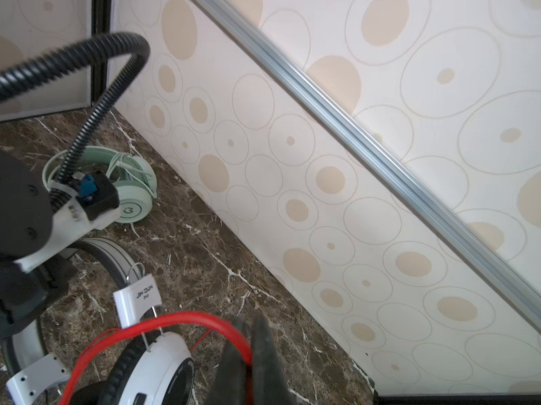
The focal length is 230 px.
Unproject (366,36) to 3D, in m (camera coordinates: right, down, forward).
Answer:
(0.141, -0.233, 0.352)

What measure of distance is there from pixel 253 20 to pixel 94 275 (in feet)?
1.794

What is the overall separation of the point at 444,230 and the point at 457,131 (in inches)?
5.66

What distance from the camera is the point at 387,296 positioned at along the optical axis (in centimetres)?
54.4

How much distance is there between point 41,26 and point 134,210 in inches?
17.35

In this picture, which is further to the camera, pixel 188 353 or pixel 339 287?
pixel 339 287

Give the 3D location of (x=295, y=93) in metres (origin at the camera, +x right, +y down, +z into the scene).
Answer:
(0.041, -0.179, 0.402)

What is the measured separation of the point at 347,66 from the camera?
379 mm

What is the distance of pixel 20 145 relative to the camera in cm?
45.9

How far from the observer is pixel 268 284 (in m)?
0.645

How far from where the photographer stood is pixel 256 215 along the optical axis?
2.031 feet

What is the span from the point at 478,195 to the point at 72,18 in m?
0.898

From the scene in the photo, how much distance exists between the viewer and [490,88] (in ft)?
1.065

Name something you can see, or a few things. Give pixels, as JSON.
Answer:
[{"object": "cord", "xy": [171, 322]}]

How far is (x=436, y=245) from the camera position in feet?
1.467

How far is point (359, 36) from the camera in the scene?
0.356 metres

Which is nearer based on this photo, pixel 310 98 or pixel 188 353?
pixel 188 353

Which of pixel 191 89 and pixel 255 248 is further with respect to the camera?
pixel 255 248
